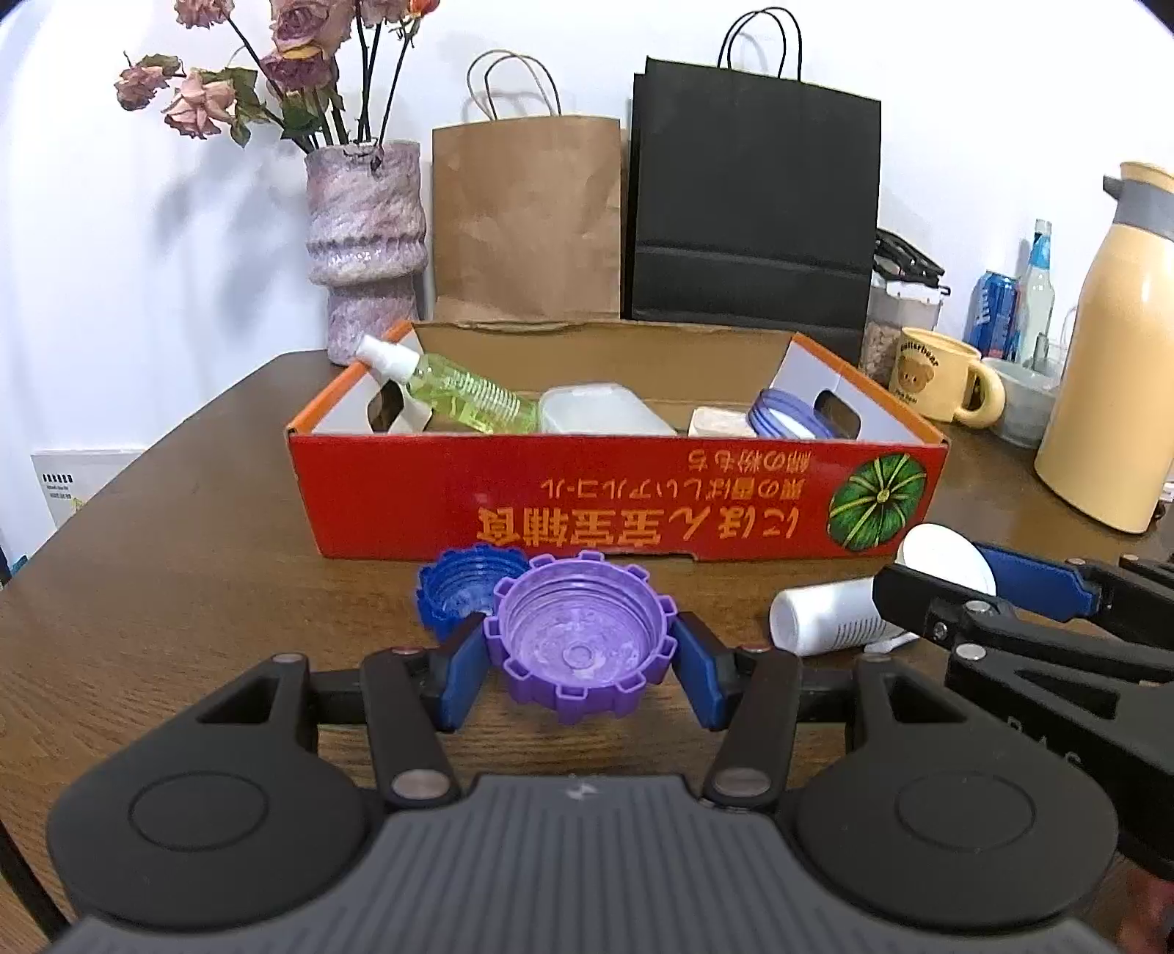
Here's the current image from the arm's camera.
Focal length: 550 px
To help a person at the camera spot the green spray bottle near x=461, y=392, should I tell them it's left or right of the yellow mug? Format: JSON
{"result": "left"}

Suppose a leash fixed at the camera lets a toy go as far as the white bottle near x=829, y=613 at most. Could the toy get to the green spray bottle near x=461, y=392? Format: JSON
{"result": "no"}

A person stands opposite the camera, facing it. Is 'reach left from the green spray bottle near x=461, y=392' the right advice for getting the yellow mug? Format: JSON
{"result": "yes"}

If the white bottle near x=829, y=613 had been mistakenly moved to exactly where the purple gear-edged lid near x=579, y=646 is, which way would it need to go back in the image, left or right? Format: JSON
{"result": "right"}

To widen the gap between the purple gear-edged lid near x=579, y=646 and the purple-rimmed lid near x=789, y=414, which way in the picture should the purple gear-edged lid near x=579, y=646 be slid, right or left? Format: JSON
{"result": "left"}

